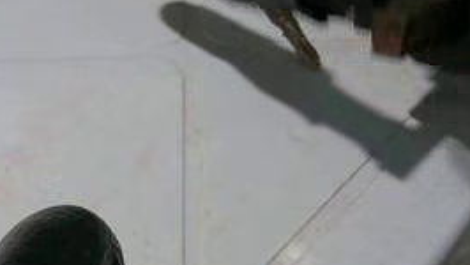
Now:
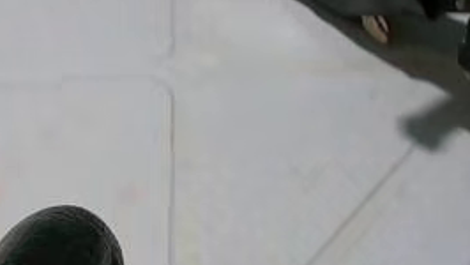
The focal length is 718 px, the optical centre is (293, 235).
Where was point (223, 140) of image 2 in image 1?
[231, 111]
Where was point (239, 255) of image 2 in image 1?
[245, 212]
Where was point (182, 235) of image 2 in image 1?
[193, 194]
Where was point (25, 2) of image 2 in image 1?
out of view
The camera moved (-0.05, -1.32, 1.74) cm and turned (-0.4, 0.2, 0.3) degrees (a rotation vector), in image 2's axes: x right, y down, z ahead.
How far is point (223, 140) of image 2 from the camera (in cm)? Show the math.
In image 1: (231, 111)
Lens distortion: small
With the camera's turn undone = (231, 111) rotated by (0.4, -0.2, -0.3) degrees = (228, 106)
Disparity in y = 106 - 140 = -34 px
Pixels from centre = 106 - 235 = -129 px
Depth = (focal length · move down - pixels from centre · move ahead) / disparity = (718 · (-1.32) - (-129) · 1.74) / (-34) = (-947.76 - (-224.46)) / (-34) = -723.3 / (-34) = 21.3 cm
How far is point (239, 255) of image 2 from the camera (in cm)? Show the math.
In image 1: (245, 212)
Lens distortion: small
With the camera's turn undone = (245, 212) rotated by (0.4, -0.2, -0.3) degrees = (242, 207)
Disparity in y = 207 - 255 = -48 px
Pixels from centre = 207 - 235 = -28 px
Depth = (focal length · move down - pixels from centre · move ahead) / disparity = (718 · (-1.32) - (-28) · 1.74) / (-48) = (-947.76 - (-48.72)) / (-48) = -899.04 / (-48) = 18.7 cm
